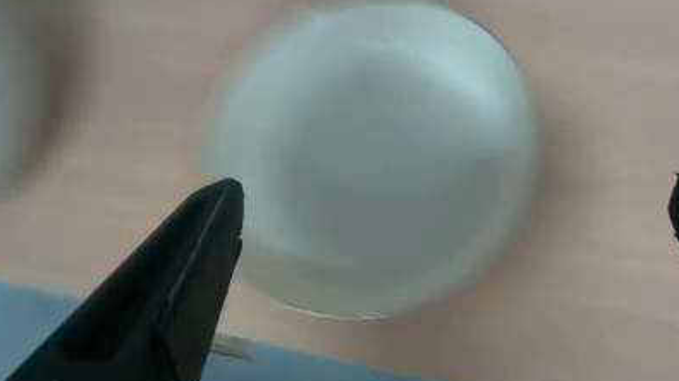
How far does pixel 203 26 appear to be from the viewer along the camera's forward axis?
0.330 metres

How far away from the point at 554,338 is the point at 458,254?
0.051m

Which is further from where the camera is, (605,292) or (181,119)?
(181,119)

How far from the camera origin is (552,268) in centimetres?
22.1

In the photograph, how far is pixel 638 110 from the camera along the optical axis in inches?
9.10

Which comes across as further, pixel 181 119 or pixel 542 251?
pixel 181 119

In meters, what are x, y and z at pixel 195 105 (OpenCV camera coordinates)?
(-0.076, -0.045, 0.316)

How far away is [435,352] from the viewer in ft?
0.756

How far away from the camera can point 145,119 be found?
325 millimetres

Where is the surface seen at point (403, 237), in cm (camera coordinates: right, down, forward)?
(2.8, 2.1, 24.3)

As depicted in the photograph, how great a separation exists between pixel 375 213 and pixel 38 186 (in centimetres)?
20.2

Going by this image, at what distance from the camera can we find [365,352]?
0.241 metres

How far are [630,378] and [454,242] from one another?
0.283 feet

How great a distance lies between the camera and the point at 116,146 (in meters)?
0.327

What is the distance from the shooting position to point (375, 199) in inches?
10.15

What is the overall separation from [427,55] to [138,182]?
166 millimetres

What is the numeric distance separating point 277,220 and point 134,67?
143mm

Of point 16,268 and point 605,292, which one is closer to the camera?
point 605,292

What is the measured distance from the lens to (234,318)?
269 millimetres

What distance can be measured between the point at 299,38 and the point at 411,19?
55 millimetres

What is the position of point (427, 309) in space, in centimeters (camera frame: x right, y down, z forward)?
(3.8, 5.1, 23.6)
